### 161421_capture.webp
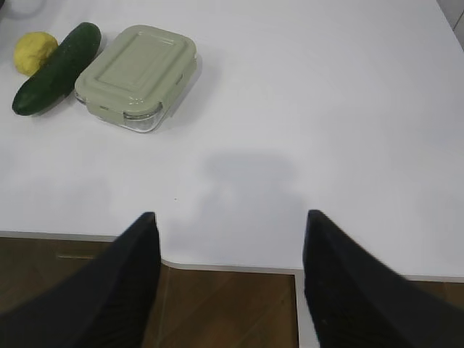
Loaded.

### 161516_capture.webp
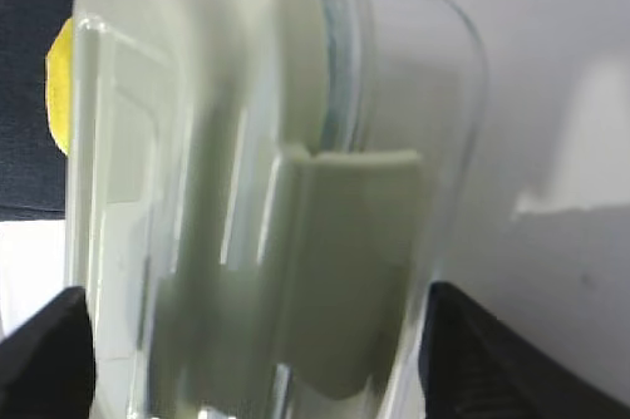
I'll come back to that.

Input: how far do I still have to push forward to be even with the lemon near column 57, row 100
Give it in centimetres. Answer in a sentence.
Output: Counting only the direction the gripper points, the lemon near column 57, row 100 is ahead of the jaw tips by 15.4 cm.
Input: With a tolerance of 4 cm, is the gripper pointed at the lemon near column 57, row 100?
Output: nope
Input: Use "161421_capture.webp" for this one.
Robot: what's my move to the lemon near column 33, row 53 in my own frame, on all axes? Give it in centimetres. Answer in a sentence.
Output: Using the gripper's own axes, the move from the fingertips to the lemon near column 33, row 53 is 23.9 cm left, 1.0 cm up and 37.4 cm forward.
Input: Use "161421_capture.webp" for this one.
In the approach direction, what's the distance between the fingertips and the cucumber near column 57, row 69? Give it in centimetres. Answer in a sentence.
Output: For the fingertips to be even with the cucumber near column 57, row 69, the arm must advance 34.9 cm.
